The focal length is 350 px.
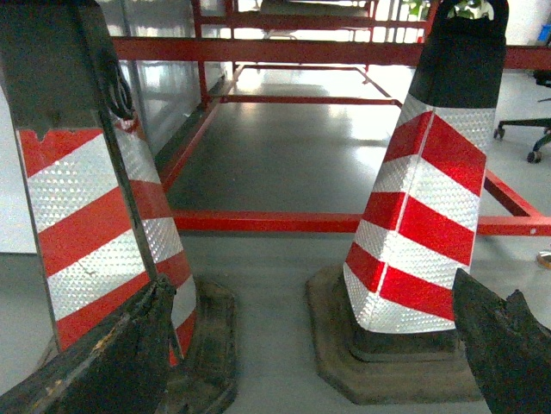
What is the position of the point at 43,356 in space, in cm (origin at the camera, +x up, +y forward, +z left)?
(-27.6, 68.1, 46.8)

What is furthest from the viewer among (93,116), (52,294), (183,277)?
(183,277)

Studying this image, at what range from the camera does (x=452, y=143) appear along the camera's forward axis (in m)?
0.51

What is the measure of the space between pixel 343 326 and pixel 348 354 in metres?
0.06

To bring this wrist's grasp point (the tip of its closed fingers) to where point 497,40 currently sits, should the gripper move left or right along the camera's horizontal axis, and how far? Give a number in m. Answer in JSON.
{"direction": "right", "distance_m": 0.278}

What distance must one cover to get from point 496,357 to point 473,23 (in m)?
0.52

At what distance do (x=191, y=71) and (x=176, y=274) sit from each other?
1.53 metres

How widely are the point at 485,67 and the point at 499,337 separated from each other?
0.51m

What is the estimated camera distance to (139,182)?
0.48 meters

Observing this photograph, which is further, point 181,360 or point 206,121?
point 206,121

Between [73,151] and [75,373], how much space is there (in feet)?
1.29

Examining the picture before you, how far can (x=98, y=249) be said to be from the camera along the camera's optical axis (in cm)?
44.0

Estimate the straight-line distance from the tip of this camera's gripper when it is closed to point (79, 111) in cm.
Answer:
38.4

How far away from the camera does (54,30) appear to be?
0.34 metres

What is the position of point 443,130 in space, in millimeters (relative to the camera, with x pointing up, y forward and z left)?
(123, 503, -233)

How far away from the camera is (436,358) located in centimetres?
67.9

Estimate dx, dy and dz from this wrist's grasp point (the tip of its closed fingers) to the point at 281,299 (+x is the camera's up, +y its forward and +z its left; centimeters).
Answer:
(-18.3, 75.4, 1.3)

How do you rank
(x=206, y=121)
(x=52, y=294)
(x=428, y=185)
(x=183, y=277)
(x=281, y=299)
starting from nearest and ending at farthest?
(x=52, y=294) < (x=428, y=185) < (x=183, y=277) < (x=281, y=299) < (x=206, y=121)

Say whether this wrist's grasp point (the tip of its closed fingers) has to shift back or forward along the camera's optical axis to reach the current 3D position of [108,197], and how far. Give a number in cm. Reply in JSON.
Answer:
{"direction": "forward", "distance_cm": 32.1}

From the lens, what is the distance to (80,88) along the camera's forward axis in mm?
368

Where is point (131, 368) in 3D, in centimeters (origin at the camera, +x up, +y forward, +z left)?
(-3.1, 6.9, 3.0)

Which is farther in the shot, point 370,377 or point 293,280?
point 293,280

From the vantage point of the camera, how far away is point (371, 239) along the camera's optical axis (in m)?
0.65

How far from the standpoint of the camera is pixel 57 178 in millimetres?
401

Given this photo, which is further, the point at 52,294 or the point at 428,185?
the point at 428,185

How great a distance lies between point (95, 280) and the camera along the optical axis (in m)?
0.45

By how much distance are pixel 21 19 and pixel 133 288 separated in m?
0.32
